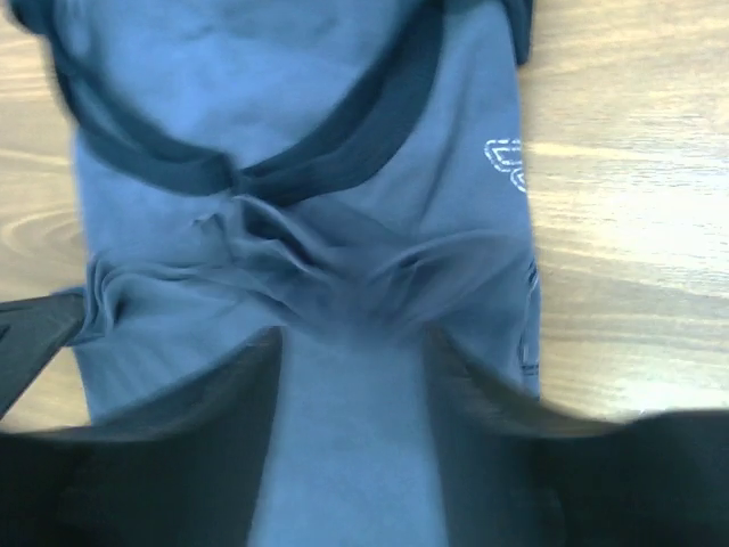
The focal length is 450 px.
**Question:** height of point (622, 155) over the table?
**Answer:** It's 0.000 m up.

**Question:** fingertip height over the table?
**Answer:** The tips are 0.067 m up.

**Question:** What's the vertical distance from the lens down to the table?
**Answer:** The camera is at 0.202 m.

